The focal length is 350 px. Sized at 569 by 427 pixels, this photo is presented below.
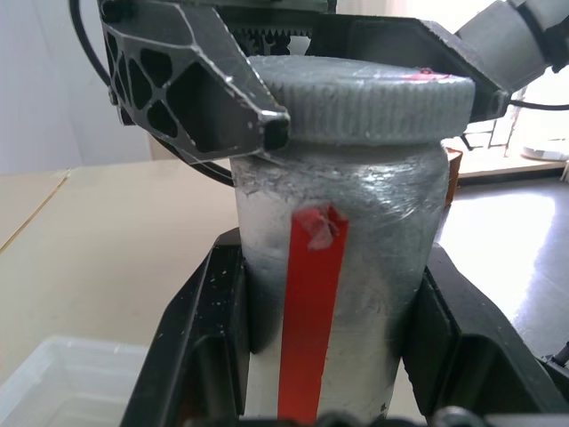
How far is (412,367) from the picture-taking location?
0.07 metres

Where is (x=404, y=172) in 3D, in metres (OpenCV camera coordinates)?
(0.020, -0.007, 0.059)

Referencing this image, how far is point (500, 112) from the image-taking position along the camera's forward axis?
70mm

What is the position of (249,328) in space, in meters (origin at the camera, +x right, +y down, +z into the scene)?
(-0.008, 0.026, 0.079)

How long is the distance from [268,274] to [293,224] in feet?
0.04

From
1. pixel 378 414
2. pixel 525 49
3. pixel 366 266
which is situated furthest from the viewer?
pixel 525 49

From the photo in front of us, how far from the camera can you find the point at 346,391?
0.250ft

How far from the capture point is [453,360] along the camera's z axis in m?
0.06

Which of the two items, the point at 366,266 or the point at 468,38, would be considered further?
the point at 468,38

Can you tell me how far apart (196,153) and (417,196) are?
3.9 centimetres

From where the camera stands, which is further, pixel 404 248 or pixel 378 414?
pixel 378 414

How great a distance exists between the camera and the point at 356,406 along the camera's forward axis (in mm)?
79

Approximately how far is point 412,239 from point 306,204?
0.02m

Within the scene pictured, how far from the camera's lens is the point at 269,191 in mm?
61

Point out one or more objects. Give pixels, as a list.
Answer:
- clear plastic box (62,382)

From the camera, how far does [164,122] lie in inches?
2.67

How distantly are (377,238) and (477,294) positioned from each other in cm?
2.4

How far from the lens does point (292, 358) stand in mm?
70
